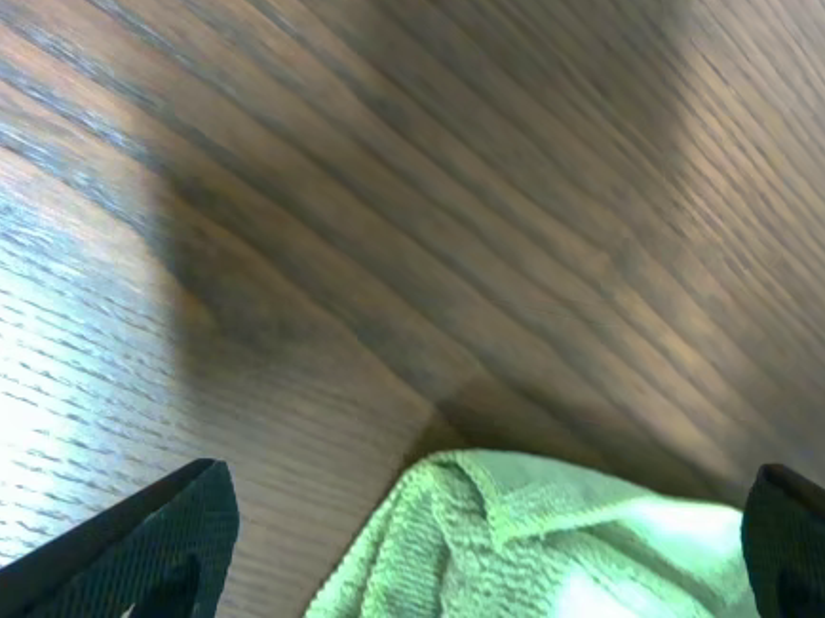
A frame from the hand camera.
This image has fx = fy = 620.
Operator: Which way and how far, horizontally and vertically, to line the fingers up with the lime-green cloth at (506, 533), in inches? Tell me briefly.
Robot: Just 0.3 in right and 2.6 in down.
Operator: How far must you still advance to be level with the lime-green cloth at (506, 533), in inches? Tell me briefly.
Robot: About 2.0 in, forward only.
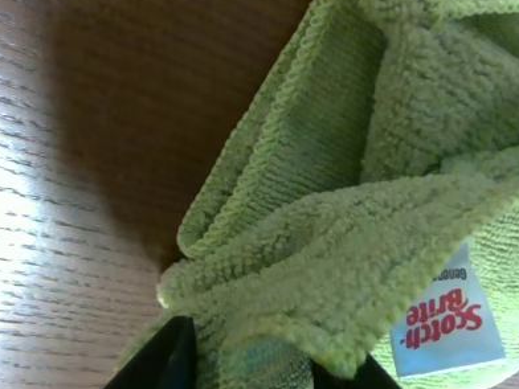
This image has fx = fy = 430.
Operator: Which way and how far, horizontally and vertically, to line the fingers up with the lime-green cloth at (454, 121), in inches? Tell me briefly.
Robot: Just 2.1 in right and 1.6 in up.
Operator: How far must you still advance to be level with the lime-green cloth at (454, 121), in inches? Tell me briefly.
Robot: About 1.3 in, forward only.
